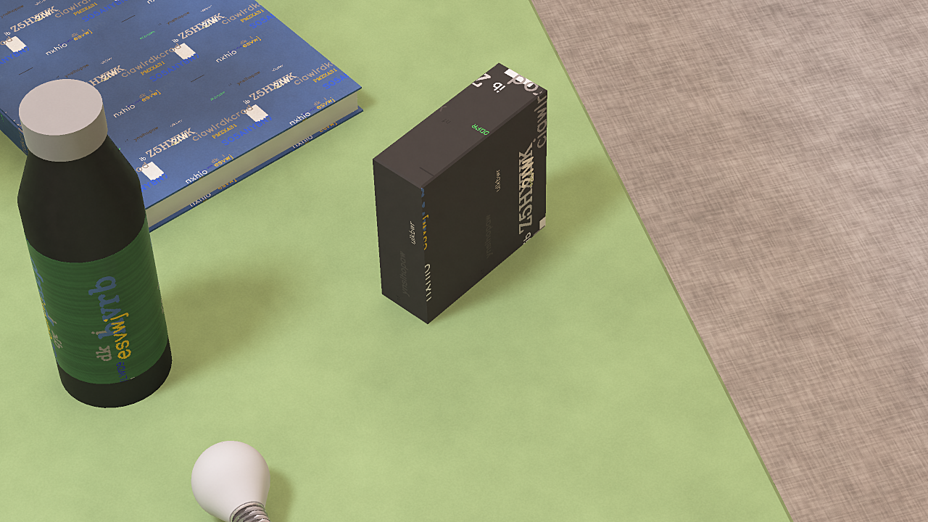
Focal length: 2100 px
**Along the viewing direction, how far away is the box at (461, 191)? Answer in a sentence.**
It's roughly 83.6 cm from the lens.

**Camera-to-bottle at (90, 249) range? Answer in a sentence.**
The depth is 77.6 cm.

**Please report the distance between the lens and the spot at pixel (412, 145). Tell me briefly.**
Looks like 82.7 cm.

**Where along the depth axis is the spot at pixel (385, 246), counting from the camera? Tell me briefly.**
Estimated at 85.6 cm.

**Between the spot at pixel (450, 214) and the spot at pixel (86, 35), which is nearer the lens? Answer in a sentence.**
The spot at pixel (450, 214) sits closer.

